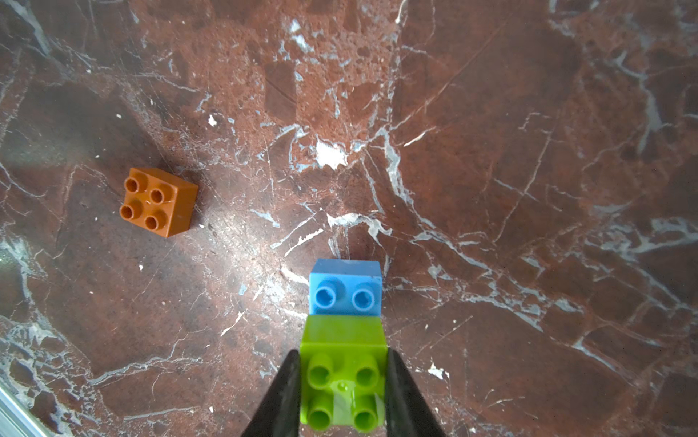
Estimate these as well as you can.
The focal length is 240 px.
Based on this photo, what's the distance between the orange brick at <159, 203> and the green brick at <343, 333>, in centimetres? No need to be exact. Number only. 13
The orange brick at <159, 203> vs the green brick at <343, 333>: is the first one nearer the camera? no
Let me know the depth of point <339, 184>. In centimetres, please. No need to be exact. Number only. 16
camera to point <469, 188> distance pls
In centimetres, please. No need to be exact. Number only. 15
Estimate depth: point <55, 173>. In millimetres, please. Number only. 174
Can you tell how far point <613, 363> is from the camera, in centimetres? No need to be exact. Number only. 16
